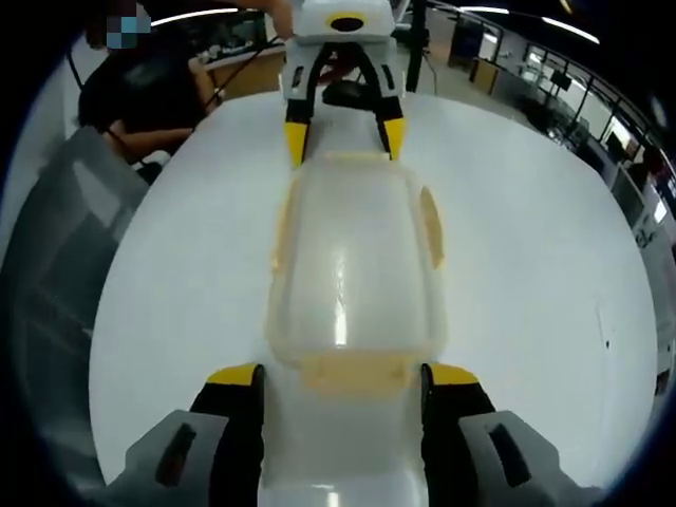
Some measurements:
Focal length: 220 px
Does the surface at x=248, y=367 fall at a range of less than 4 centimetres from the camera? Yes or no?
No.
Using depth, how far is the surface at x=213, y=364 from the surface at x=399, y=345? Report lengths in centimetres.
12.2 centimetres.
is the surface at x=157, y=226 behind the surface at x=389, y=367 depth-wise
Yes or no?
Yes.
Give me the depth of the surface at x=293, y=244. Report lengths in centimetres.
16.3 centimetres.
Report the depth value at the surface at x=375, y=447. Report lengths in centimetres.
9.7 centimetres.
